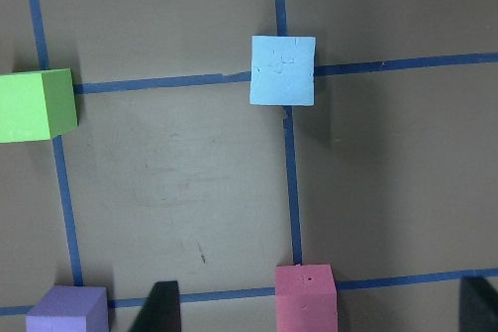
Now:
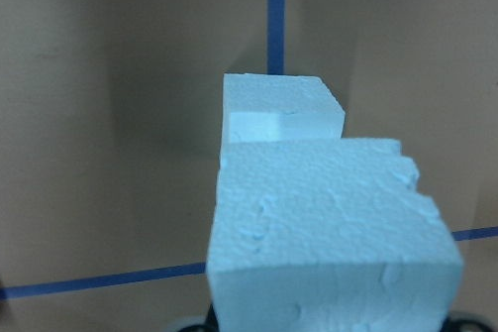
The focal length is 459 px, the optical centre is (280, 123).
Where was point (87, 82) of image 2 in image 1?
[411, 147]
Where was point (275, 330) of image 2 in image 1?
out of view
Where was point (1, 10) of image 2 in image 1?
[376, 110]
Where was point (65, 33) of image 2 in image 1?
[405, 120]
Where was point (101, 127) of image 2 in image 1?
[415, 173]
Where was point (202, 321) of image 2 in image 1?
on the gripper
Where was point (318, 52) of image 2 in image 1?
out of view
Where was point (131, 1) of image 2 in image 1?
[440, 103]
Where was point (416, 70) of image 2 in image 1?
out of view
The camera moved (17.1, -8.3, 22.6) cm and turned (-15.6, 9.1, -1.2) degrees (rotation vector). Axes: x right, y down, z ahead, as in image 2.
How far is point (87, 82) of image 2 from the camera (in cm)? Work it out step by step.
Match in image 1: (411, 147)
Lens distortion: small
With the camera's turn undone = (411, 147) rotated by (15.6, -9.1, 1.2) degrees = (337, 23)
Shift in x = 337 - 87 = 250 px
Pixels from centre = 337 - 280 = 57 px
Depth = (focal length * move right - pixels from centre * move ahead) / shift = (459 * 17.1 - 57 * 22.6) / 250 = (7848.9 - 1288.2) / 250 = 6560.7 / 250 = 26.2 cm
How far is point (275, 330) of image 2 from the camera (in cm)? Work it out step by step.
Match in image 1: out of view, so can't triangulate
Depth: about 10.8 cm
